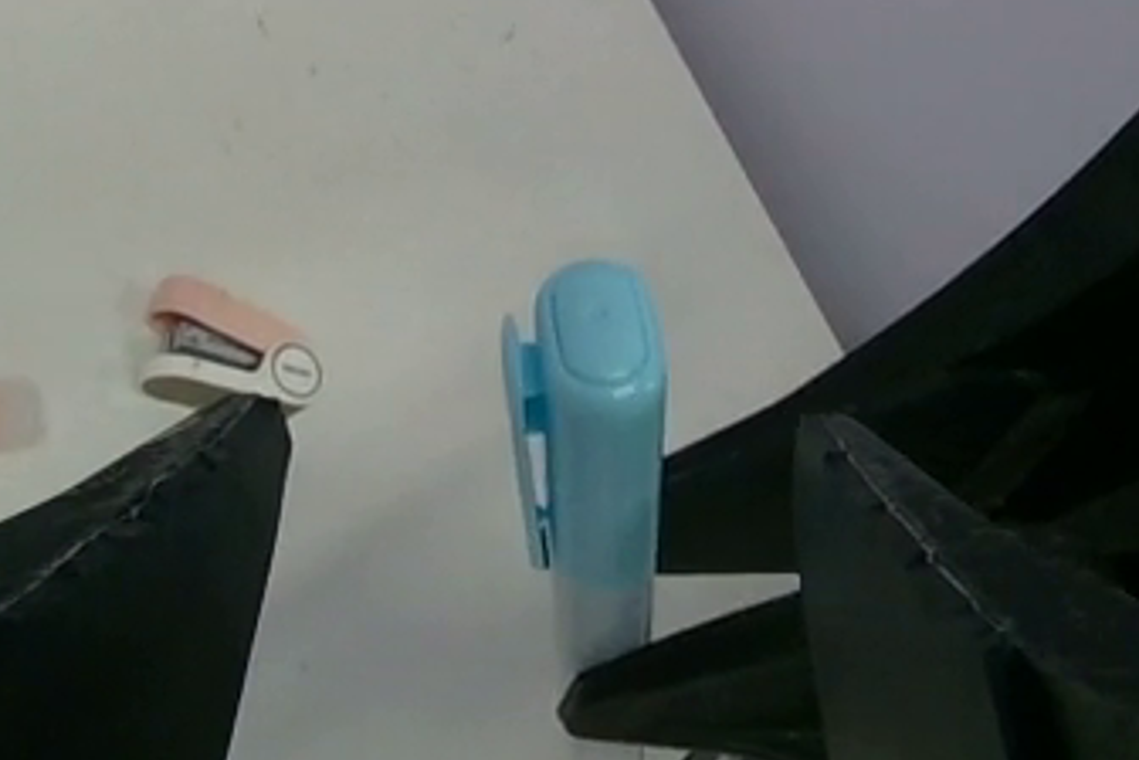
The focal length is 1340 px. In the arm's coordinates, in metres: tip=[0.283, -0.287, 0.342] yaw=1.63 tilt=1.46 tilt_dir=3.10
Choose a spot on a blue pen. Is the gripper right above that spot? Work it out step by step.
Blue pen: at (588, 381)
Where the gripper would land: (529, 439)
Offset right in the image: about 0.002 m
Offset up in the image: about 0.004 m
Image right, in the arm's axes = (cos(yaw), sin(yaw)) = (cos(1.63), sin(1.63)) = (-0.059, 0.998)
Image up, in the arm's axes = (-sin(yaw), cos(yaw)) = (-0.998, -0.059)
Move = offset right * image right + offset up * image up = 0.002 * (-0.059, 0.998) + 0.004 * (-0.998, -0.059) = (-0.004, 0.002) m
Target = tip + move = (0.283, -0.287) + (-0.004, 0.002) = (0.279, -0.285) m
Length of the move = sqrt((-0.004)^2 + 0.002^2) = 0.004 m
Lined up (within 0.02 m)? 0.004 < 0.02, so yes
